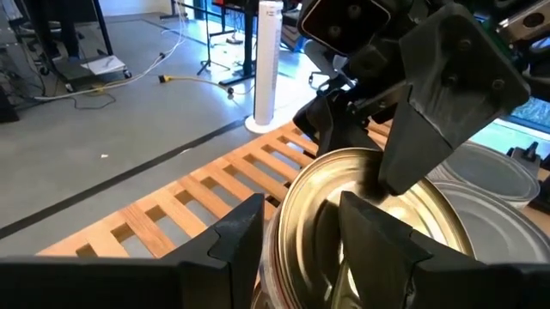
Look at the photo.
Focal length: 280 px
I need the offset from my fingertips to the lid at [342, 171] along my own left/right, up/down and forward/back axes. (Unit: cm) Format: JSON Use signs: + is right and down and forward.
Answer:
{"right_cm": 1.9, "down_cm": -0.7, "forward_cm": 1.9}
